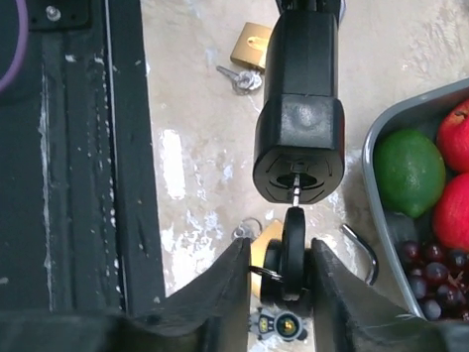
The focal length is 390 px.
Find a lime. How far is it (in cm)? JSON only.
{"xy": [409, 164], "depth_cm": 33.0}
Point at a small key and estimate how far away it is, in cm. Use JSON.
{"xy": [245, 82], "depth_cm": 40.5}
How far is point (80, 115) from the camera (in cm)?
39.2
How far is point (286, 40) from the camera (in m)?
0.118
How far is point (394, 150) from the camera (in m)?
0.340
